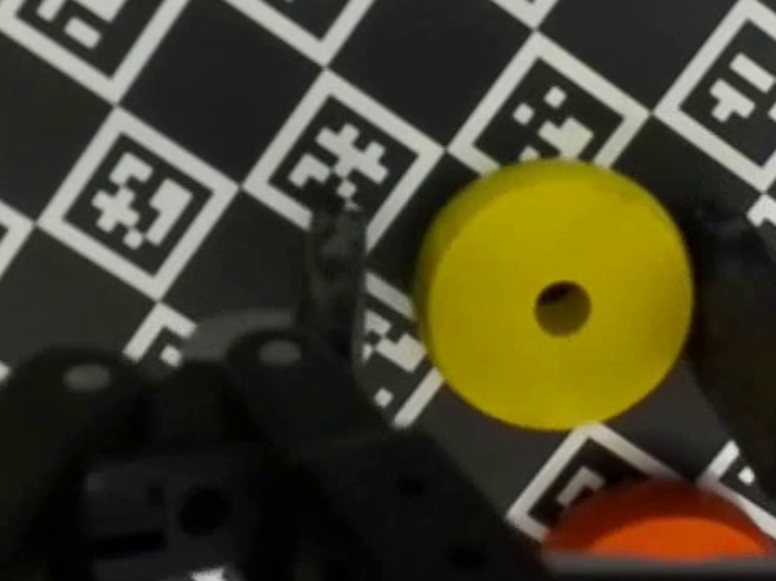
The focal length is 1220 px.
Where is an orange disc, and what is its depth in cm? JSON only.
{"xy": [660, 518], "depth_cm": 16.8}
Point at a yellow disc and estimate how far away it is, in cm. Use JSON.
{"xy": [557, 277], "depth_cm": 15.5}
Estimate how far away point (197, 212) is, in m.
0.17
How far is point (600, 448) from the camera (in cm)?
17.6
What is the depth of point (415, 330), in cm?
17.1
